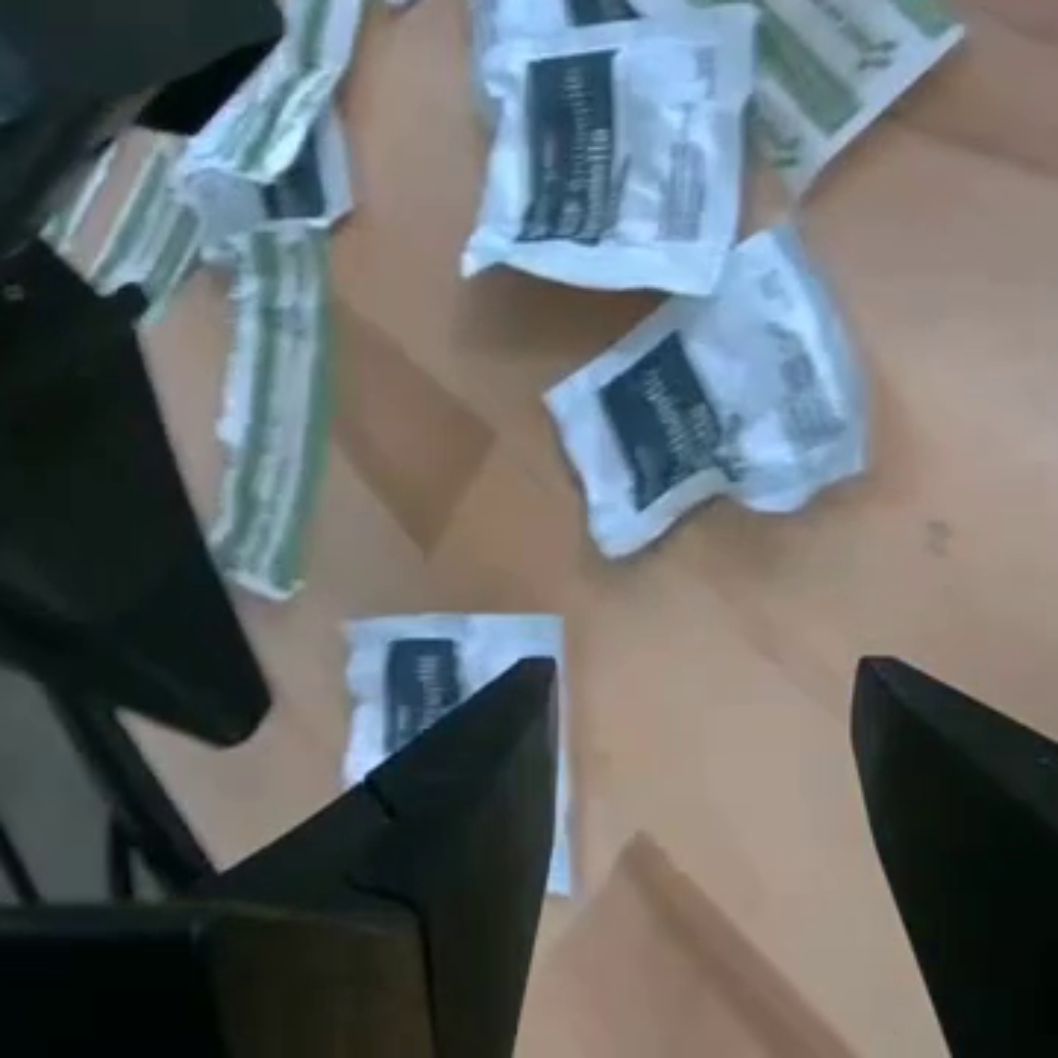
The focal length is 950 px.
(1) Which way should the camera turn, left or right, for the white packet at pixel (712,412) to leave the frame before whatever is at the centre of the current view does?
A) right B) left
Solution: B) left
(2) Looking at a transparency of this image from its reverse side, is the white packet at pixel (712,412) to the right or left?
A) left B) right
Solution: A) left
